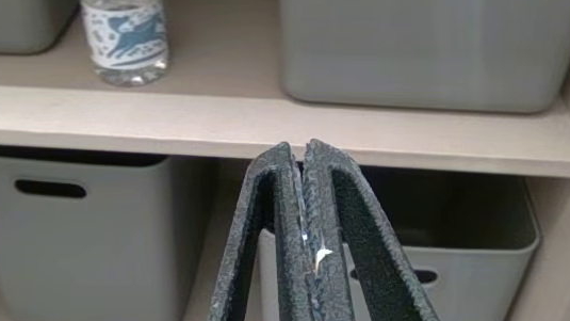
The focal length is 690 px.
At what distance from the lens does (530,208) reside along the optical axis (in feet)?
2.124

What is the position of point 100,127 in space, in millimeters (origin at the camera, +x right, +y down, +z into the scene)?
(-156, -28, 555)

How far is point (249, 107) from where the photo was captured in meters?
0.585

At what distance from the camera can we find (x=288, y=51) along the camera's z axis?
0.557m

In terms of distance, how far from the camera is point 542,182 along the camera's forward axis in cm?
62.8

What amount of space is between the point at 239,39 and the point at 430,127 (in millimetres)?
215

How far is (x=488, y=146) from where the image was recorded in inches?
21.83

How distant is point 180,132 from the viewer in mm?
553

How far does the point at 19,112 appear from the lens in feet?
1.855

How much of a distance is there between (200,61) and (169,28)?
2.85 inches

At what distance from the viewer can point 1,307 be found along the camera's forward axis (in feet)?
2.928

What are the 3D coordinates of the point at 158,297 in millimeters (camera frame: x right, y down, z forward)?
(-160, 167, 820)

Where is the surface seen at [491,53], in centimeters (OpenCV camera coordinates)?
(15.8, -8.3, 53.9)

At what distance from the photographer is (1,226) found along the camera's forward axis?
0.747m
